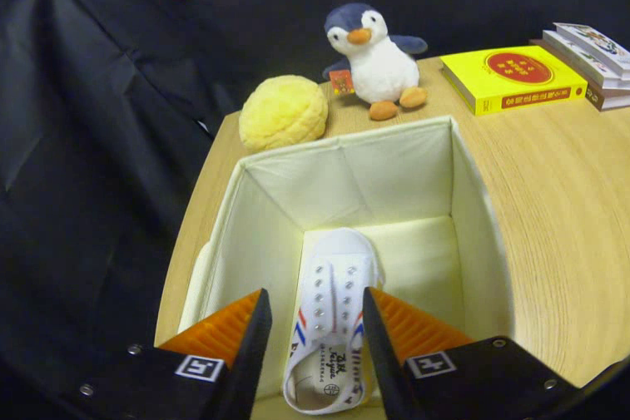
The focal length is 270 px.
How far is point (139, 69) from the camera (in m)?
0.686
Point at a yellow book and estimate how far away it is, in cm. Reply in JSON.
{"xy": [514, 77], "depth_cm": 35.5}
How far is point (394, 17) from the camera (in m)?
0.549
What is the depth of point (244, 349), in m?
0.083
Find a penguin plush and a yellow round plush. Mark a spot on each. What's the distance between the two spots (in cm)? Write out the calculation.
Penguin plush: pixel (374, 65), depth ≈ 40.4 cm
Yellow round plush: pixel (281, 112), depth ≈ 42.1 cm
Difference across the image ≈ 17.8 cm
Depth difference = 42.1 − 40.4 = 1.7 cm
Total distance = √(difference across the image² + depth difference²) = √(17.8² + 1.7²) = 17.9 cm
